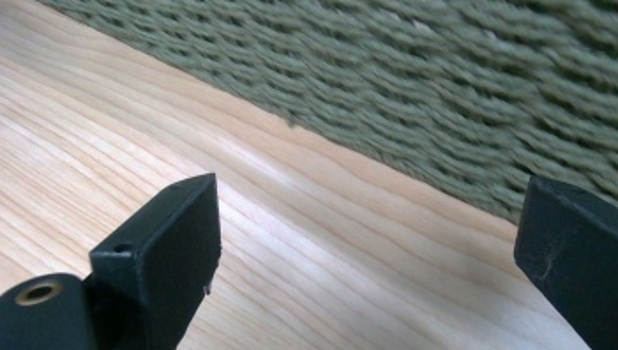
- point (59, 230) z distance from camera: 157 millimetres
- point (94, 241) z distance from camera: 154 millimetres
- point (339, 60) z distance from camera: 139 millimetres
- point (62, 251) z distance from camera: 152 millimetres
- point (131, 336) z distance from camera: 62 millimetres
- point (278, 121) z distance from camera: 185 millimetres
